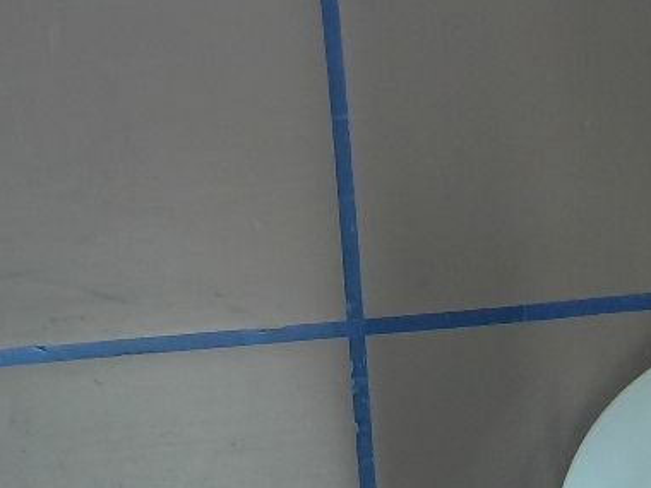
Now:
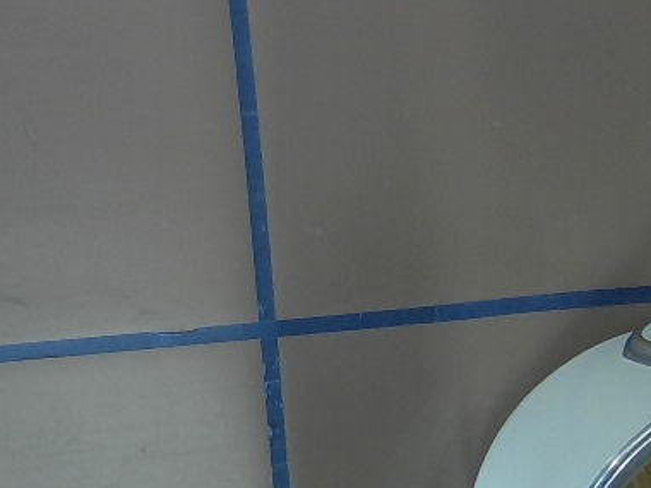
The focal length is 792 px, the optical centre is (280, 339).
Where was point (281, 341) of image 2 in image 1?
[369, 339]
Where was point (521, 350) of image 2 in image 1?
[611, 350]
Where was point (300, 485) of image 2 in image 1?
[386, 481]
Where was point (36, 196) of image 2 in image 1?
[136, 198]
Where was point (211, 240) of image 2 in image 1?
[301, 240]
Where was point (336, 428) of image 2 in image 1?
[422, 426]
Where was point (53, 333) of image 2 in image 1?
[150, 329]
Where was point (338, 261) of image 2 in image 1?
[426, 260]
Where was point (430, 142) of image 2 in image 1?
[520, 143]
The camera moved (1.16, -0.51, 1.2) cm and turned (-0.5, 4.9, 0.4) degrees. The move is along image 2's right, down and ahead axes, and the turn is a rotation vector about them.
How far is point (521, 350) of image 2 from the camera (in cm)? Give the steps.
Same point in image 1: (611, 350)
Lens distortion: small
Corrected for the turn = (611, 350) rotated by (0.5, -4.9, -0.4) degrees = (534, 341)
Shift in x = 534 − 521 = 13 px
Pixels from centre = 534 − 280 = 254 px
Depth = (focal length × move right − pixels from centre × move ahead) ÷ shift = (792 × 1.16 − 254 × 1.2) ÷ 13 = (918.72 − 304.8) ÷ 13 = 613.92 ÷ 13 = 47.2 cm
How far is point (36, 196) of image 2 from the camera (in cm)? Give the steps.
Same point in image 1: (136, 198)
Lens distortion: small
Corrected for the turn = (136, 198) rotated by (0.5, -4.9, -0.4) degrees = (63, 189)
Shift in x = 63 − 36 = 27 px
Pixels from centre = 63 − 280 = -217 px
Depth = (focal length × move right − pixels from centre × move ahead) ÷ shift = (792 × 1.16 − (-217) × 1.2) ÷ 27 = (918.72 − (-260.4)) ÷ 27 = 1179.12 ÷ 27 = 43.7 cm
